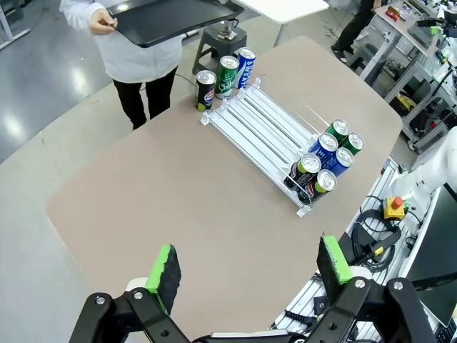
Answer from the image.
- the black aluminium Pepsi can near 205,86 distance from viewpoint (centimetres): 63.5
- breadth of the black aluminium Pepsi can near 205,86 (centimetres): 5.0
